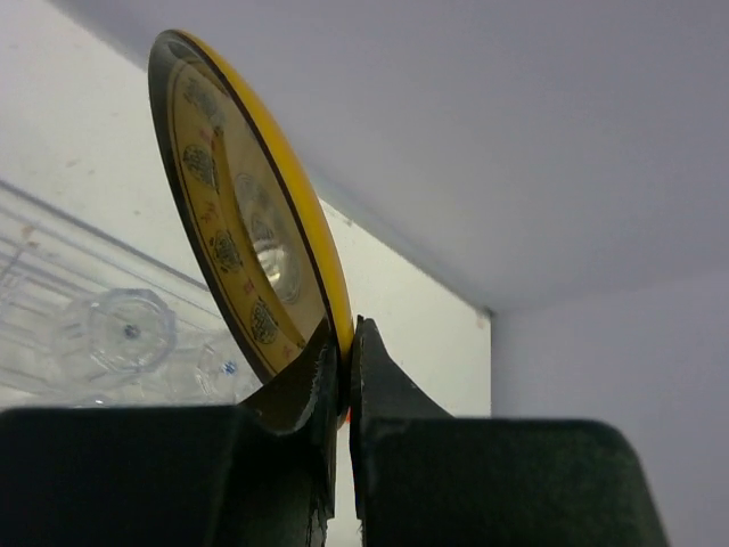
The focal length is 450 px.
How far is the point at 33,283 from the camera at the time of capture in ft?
1.22

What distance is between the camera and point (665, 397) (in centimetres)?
74.1

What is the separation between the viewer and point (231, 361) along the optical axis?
47.6cm

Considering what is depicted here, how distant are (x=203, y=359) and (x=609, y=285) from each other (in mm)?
693

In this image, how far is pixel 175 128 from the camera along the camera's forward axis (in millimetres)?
181

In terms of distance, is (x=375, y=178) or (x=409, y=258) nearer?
(x=375, y=178)

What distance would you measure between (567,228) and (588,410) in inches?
14.34

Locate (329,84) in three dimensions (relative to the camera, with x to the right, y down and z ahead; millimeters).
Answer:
(-49, -224, 517)

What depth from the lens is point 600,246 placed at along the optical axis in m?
0.70

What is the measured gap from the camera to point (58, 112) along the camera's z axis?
1.371 ft

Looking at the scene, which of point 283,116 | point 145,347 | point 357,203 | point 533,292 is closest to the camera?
point 145,347

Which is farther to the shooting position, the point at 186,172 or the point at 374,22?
the point at 374,22

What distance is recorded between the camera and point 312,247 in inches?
4.62

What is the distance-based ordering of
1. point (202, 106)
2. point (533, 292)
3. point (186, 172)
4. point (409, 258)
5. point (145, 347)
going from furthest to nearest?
point (533, 292) > point (409, 258) > point (145, 347) > point (186, 172) > point (202, 106)

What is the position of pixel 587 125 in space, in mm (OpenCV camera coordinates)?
(249, -175, 509)

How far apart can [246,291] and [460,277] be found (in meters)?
0.68

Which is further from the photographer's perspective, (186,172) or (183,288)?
(183,288)

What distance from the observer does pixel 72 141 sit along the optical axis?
0.42 metres

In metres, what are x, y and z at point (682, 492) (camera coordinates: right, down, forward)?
(0.476, 0.330, 0.671)

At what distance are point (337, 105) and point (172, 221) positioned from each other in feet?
0.78

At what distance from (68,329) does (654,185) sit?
2.224ft

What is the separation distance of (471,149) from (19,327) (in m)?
0.51

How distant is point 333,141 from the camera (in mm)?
595
